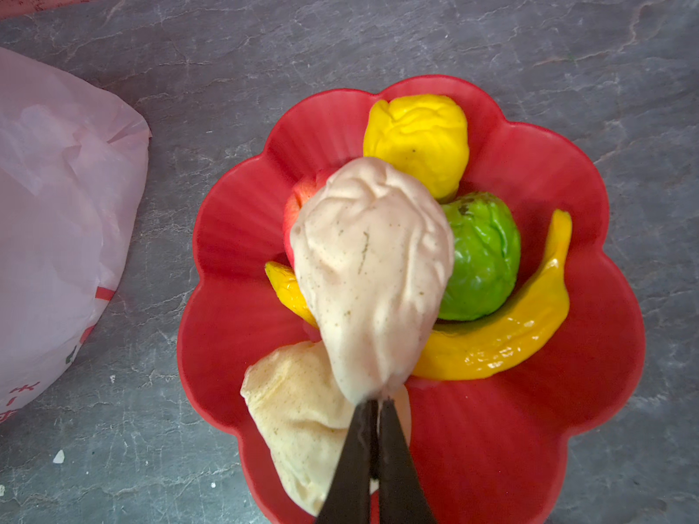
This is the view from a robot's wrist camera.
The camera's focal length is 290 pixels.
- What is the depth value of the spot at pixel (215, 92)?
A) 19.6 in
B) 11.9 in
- B
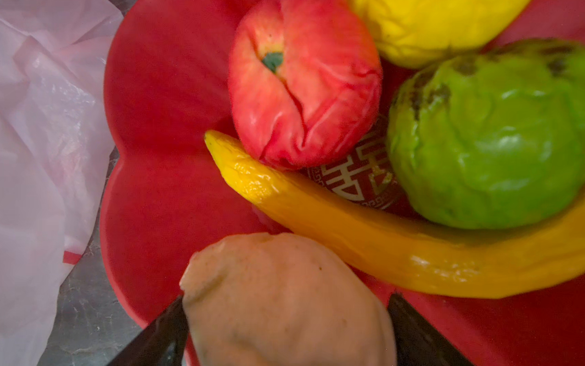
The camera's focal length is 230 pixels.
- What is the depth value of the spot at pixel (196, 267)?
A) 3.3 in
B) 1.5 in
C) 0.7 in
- A
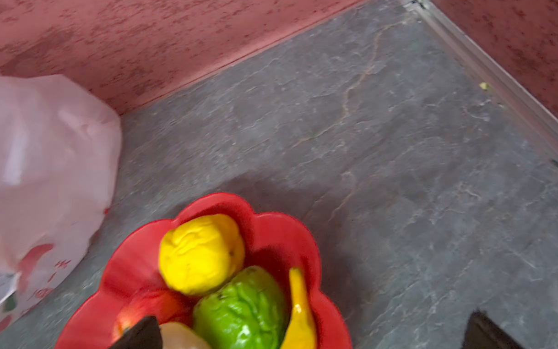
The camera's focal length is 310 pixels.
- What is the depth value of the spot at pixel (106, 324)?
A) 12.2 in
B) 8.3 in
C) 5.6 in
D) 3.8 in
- A
